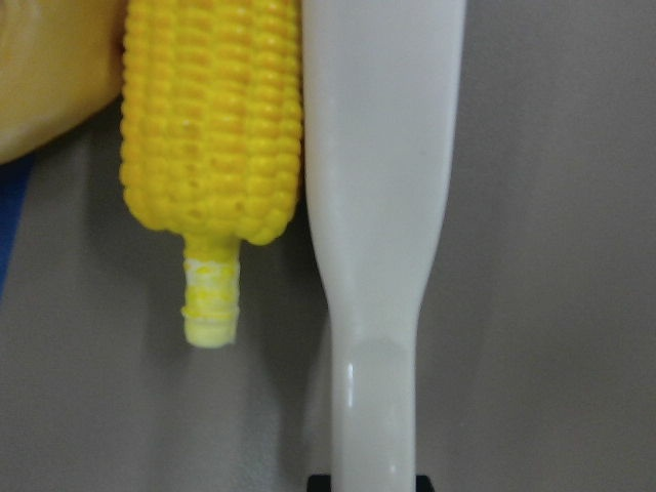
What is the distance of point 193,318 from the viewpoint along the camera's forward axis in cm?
12.2

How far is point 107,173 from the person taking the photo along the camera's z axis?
0.149 metres

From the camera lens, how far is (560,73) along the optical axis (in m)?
0.174

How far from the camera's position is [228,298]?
0.407 feet

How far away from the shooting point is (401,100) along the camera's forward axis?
0.108 meters

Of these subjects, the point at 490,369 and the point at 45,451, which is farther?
the point at 490,369

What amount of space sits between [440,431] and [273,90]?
14.5 cm

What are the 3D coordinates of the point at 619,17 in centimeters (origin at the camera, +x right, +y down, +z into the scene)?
(10.8, -8.4, 17.5)

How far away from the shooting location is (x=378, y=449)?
0.115m

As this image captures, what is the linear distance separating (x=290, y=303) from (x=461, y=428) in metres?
0.087

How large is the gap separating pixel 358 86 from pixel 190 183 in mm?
44

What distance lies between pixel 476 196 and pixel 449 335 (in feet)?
0.177

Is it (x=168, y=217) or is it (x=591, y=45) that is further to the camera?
(x=591, y=45)

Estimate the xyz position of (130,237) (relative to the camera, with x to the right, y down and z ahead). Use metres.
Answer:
(-0.064, -0.002, 0.154)

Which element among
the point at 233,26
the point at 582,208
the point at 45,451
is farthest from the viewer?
the point at 582,208

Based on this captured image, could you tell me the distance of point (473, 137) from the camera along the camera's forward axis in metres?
0.171

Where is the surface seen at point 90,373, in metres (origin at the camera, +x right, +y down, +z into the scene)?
(-0.080, 0.043, 0.159)

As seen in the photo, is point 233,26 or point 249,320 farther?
point 249,320

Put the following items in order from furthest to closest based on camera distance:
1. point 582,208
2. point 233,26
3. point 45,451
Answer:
point 582,208
point 45,451
point 233,26

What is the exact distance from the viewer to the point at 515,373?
190 mm

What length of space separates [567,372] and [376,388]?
12.0 centimetres

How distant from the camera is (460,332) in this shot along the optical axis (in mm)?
182

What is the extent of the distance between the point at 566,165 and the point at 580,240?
30mm
